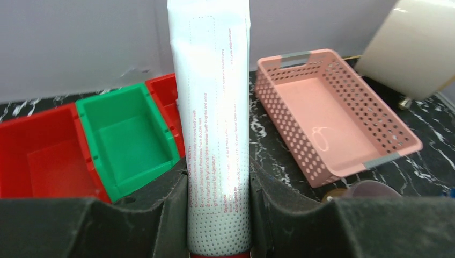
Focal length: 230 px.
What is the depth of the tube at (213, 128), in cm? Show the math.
Actual span ≈ 3.1 cm
Edges: (182, 128), (248, 128)
Apparent span = 248 − 182 = 66 px
Distance from the camera = focal length × actual span / apparent span = 230 × 3.1 / 66 = 10.8 cm
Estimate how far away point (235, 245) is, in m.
0.104
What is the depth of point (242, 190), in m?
0.105
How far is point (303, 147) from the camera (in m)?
0.417
